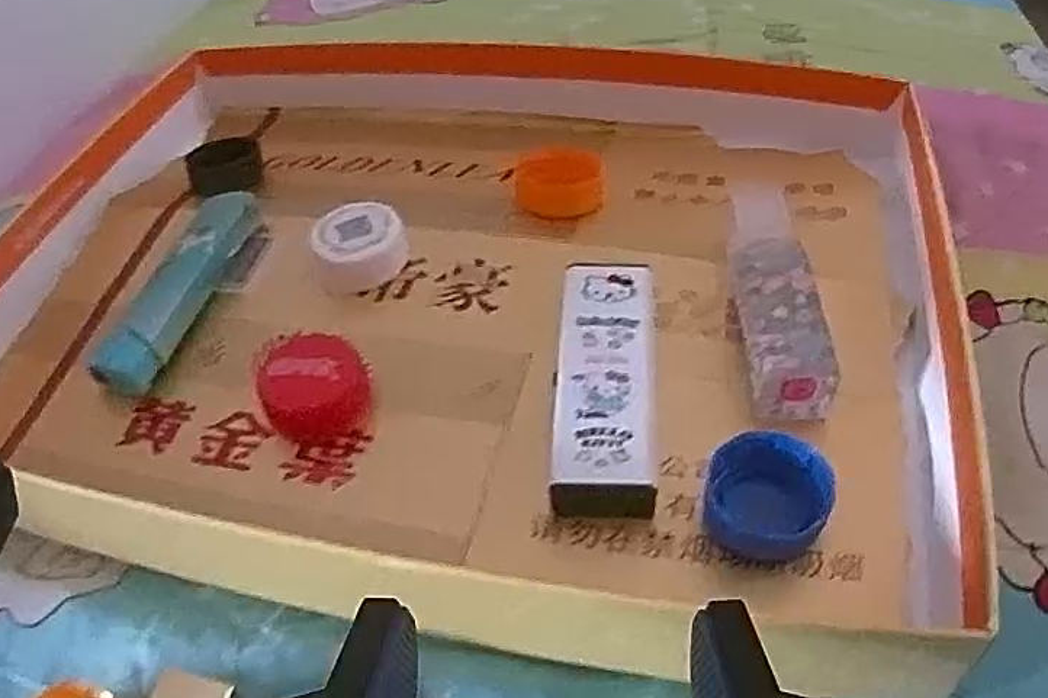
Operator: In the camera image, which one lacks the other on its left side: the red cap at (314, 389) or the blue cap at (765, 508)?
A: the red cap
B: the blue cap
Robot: A
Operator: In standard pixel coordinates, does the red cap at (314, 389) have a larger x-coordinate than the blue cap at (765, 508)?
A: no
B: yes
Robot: A
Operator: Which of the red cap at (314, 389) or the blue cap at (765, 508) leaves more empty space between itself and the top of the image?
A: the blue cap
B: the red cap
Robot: A
